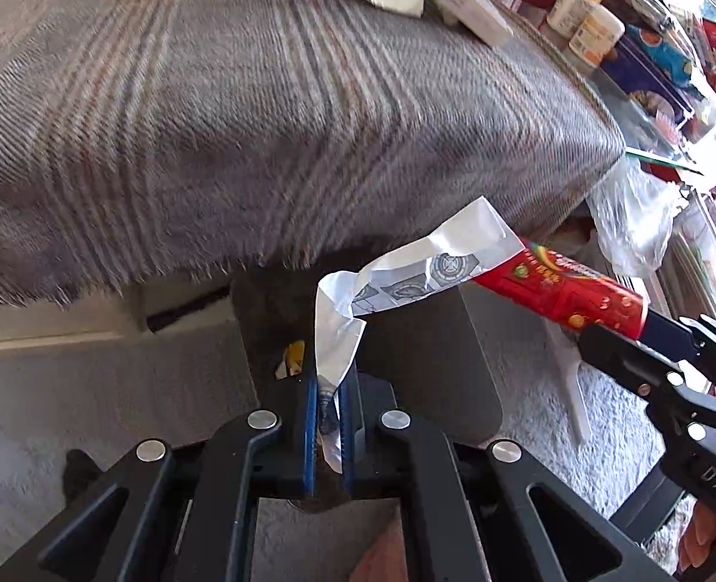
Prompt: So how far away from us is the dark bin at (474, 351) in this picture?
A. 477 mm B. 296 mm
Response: B.

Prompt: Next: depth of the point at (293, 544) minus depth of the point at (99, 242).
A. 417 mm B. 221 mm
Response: B.

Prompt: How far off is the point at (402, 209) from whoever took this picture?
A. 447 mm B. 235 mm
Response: B.

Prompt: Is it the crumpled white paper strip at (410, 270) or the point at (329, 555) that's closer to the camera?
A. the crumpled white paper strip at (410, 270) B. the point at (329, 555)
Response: A.

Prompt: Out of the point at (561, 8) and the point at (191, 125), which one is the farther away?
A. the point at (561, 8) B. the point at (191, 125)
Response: A.

